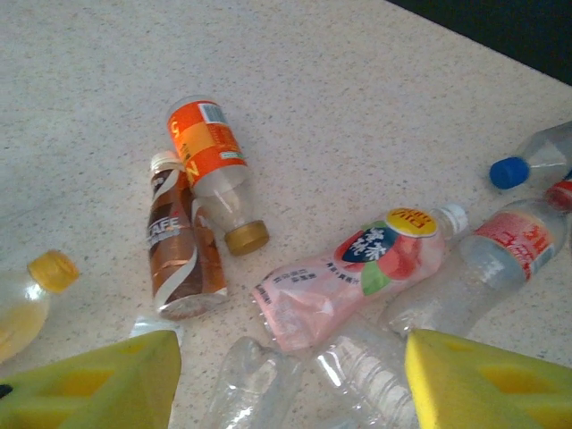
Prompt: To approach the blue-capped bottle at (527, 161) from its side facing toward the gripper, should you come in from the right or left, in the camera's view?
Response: Left.

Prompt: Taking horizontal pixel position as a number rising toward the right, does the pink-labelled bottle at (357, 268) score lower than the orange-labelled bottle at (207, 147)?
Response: No.

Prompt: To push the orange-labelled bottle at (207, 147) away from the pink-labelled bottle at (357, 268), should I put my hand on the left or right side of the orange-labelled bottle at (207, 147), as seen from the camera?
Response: Right.

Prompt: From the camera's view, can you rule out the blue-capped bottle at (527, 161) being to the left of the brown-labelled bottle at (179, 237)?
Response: Yes.

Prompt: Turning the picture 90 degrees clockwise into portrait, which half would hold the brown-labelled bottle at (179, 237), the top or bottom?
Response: Top.

